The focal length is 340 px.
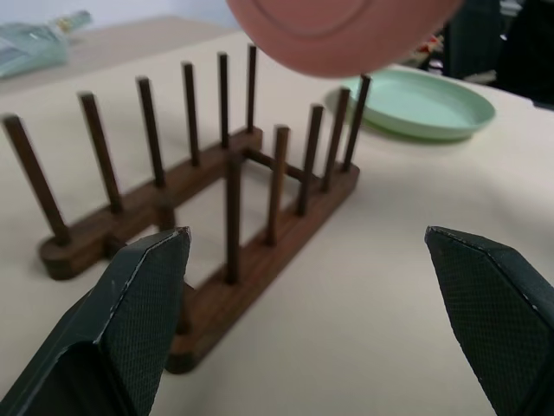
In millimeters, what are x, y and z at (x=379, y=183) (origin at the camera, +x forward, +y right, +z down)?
(306, 91, -23)

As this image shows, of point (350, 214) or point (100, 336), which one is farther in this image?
point (350, 214)

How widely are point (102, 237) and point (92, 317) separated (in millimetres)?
171

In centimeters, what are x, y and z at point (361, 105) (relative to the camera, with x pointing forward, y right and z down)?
(24.7, 6.1, -7.5)

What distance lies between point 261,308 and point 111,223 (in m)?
0.112

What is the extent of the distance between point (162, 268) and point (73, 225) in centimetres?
16.6

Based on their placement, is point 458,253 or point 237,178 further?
point 237,178

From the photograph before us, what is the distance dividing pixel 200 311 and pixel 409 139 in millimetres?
312

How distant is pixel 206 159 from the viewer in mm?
287

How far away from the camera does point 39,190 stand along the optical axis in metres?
0.180

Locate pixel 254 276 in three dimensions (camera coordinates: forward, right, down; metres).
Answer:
(0.193, -0.013, 0.038)

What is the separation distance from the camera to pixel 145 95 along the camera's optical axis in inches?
8.18

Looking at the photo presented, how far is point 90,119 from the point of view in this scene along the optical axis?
18.6cm

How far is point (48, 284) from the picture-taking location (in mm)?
197

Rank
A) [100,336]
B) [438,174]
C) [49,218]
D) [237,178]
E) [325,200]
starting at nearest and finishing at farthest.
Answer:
1. [100,336]
2. [237,178]
3. [49,218]
4. [325,200]
5. [438,174]

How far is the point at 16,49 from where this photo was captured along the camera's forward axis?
0.448m

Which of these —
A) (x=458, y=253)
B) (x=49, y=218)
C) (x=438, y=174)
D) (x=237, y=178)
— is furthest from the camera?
(x=438, y=174)

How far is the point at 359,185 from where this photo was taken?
0.301 m

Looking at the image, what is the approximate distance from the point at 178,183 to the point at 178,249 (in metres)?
0.176

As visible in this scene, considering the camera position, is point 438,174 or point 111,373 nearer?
point 111,373

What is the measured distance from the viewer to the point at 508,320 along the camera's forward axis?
6.6 cm

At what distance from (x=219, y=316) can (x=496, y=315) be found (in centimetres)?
13.2

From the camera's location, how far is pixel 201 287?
18.4 cm
